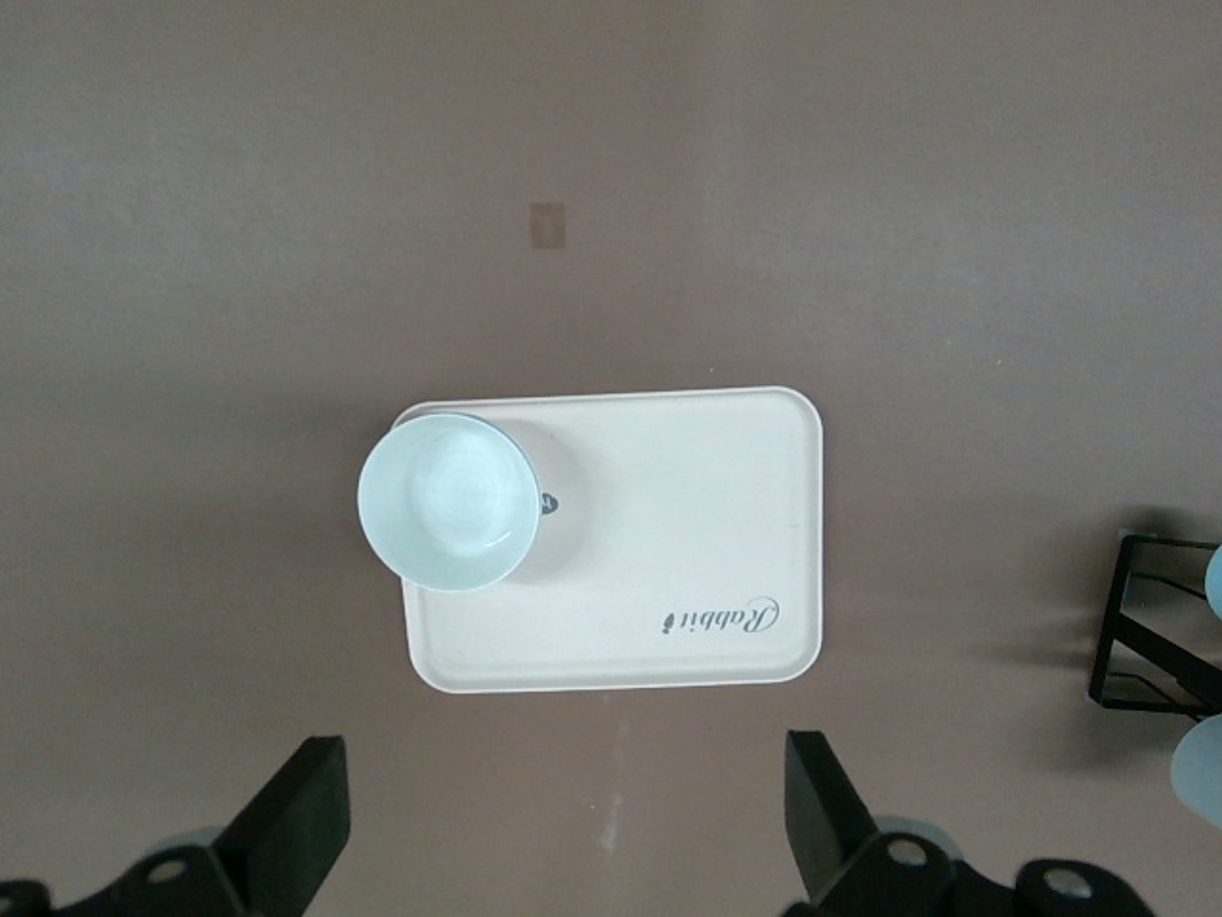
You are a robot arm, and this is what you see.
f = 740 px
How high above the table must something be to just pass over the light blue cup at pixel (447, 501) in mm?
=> 55
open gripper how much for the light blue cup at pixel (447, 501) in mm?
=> 120
